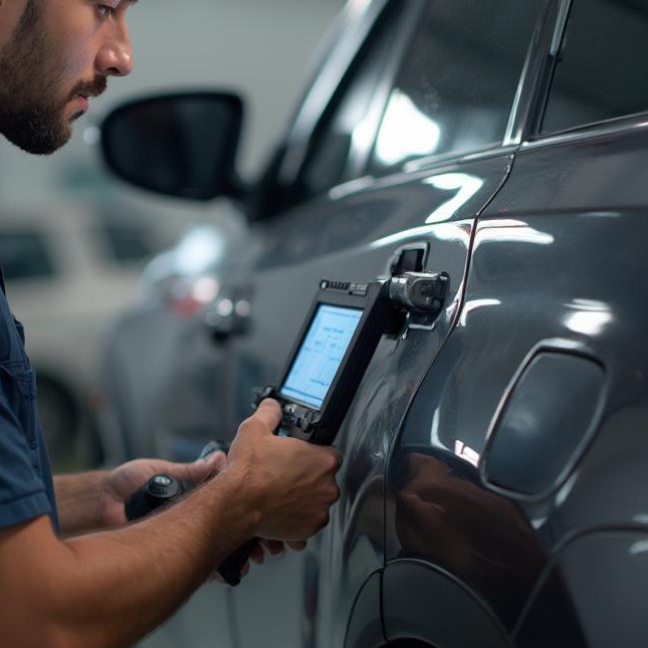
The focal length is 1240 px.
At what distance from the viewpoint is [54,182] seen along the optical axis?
13.4 metres

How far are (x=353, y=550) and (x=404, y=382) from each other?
201 millimetres

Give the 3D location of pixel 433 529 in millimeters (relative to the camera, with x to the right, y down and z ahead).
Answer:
(94, 178, 1087)

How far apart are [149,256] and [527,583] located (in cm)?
934

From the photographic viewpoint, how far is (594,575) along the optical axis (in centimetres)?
86

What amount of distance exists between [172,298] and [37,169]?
37.3ft

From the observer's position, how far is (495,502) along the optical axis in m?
0.98

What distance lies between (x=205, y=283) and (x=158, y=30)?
12.0 metres

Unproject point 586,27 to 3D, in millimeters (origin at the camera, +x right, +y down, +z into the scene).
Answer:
(265, -300, 1259)

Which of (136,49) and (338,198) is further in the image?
(136,49)

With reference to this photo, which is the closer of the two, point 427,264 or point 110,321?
point 427,264

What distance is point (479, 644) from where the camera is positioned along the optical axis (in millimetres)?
1000

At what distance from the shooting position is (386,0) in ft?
6.60

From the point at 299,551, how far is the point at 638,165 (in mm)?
703

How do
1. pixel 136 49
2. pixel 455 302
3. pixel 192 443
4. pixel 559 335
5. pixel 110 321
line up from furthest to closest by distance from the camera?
pixel 136 49 → pixel 110 321 → pixel 192 443 → pixel 455 302 → pixel 559 335

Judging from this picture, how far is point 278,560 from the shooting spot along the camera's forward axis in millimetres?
1621

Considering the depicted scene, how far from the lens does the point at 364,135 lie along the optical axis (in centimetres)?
192

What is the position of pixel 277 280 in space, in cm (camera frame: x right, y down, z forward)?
(-7, -7, 187)

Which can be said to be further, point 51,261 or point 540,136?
point 51,261

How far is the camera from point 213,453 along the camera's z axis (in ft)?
5.32

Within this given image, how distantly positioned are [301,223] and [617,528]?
119 cm

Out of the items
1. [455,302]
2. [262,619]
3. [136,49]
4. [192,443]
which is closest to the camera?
[455,302]

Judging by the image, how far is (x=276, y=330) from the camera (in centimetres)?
177
